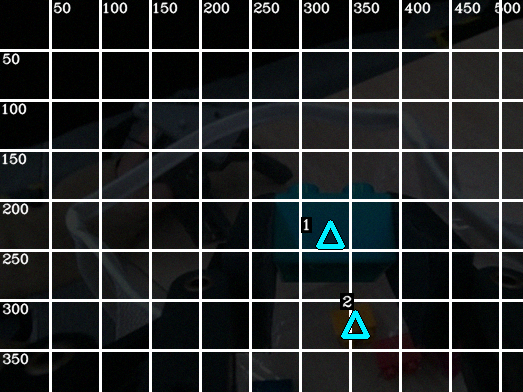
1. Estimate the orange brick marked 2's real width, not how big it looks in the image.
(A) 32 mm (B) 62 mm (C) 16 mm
A
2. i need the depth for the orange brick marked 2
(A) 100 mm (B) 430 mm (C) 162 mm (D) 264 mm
D
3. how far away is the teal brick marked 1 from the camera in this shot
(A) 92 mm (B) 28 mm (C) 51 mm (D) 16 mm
A
